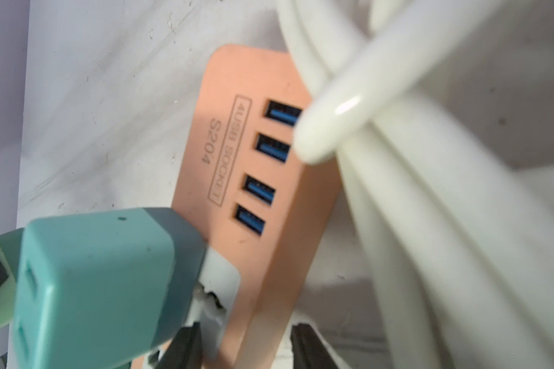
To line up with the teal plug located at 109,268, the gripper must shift left.
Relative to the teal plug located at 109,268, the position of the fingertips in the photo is lower.
